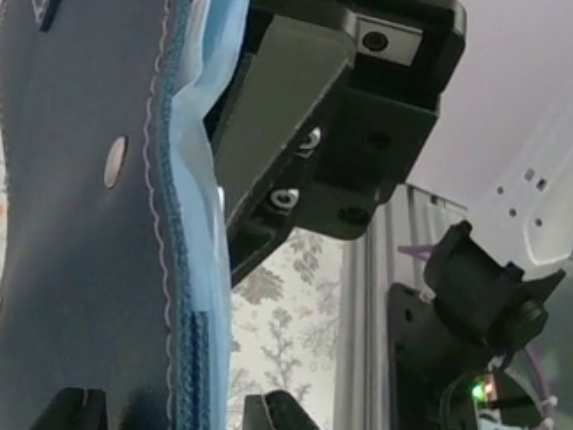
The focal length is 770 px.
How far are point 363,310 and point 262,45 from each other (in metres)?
0.576

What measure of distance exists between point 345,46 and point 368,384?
51.1cm

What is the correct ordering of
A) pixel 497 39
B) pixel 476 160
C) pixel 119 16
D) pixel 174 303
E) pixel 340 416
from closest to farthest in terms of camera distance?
pixel 174 303
pixel 119 16
pixel 340 416
pixel 497 39
pixel 476 160

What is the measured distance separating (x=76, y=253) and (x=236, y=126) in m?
0.054

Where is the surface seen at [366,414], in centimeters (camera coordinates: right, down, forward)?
(5.9, 15.3, 62.0)

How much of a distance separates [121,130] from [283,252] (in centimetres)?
63.9

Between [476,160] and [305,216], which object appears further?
[476,160]

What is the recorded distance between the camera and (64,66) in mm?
131

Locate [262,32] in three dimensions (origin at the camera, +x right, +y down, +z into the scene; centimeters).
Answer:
(-0.6, -4.1, 17.1)

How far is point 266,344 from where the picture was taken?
0.633m

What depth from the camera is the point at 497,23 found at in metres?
0.834

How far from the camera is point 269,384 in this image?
60.0 cm

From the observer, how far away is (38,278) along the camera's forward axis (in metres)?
0.128

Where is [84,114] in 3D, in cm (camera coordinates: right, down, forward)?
(-3.3, -1.6, 12.0)

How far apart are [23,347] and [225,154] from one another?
2.18 inches

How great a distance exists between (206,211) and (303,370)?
0.548 metres

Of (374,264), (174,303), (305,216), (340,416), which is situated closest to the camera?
(174,303)

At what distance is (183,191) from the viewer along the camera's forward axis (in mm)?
93

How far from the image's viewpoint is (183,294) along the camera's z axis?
86mm

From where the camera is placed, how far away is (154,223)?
0.307 ft

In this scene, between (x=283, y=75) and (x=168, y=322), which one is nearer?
(x=168, y=322)

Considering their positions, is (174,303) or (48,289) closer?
(174,303)

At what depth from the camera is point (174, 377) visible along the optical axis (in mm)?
85
